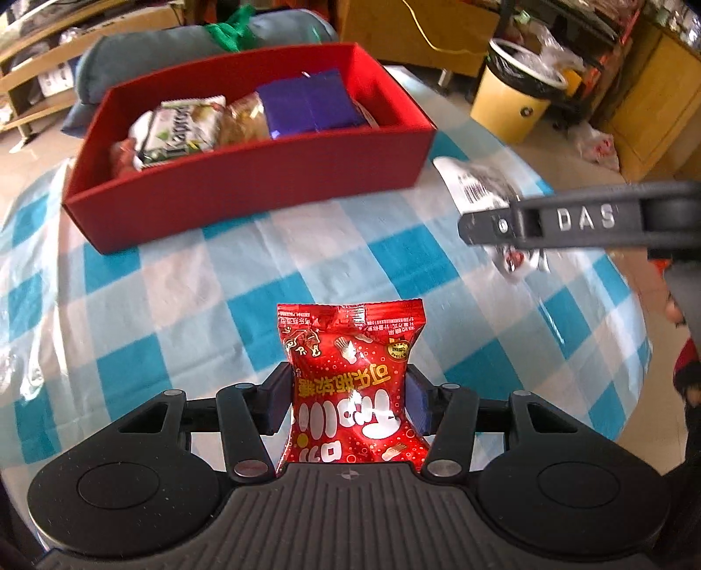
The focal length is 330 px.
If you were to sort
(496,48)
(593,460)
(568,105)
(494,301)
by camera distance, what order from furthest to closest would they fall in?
(568,105) > (496,48) > (494,301) > (593,460)

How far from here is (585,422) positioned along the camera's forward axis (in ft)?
0.700

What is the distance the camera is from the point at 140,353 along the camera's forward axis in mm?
187

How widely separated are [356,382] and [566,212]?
106 millimetres

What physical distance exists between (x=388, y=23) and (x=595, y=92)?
3.163ft

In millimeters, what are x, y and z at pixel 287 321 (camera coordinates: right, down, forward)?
(-30, 12, 154)

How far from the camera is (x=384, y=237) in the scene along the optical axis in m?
0.250

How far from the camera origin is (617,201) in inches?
2.55

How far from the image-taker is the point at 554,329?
0.242 meters

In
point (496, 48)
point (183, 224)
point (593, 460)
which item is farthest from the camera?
point (496, 48)

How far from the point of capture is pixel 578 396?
22.2cm

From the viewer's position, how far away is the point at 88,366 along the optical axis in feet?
0.572

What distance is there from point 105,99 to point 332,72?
0.742 feet

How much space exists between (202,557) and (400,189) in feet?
0.921

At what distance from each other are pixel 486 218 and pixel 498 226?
0.011 m

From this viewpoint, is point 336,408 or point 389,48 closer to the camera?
point 336,408

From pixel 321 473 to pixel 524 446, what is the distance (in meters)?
0.046

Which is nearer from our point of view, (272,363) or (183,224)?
(272,363)

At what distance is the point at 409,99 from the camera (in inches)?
9.15

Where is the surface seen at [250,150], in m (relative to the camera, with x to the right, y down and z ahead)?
(-0.063, -0.091, 0.185)

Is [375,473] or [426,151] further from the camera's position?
[426,151]

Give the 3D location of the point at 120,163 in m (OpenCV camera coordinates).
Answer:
(-0.178, -0.103, 0.193)

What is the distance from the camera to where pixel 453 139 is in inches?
12.86
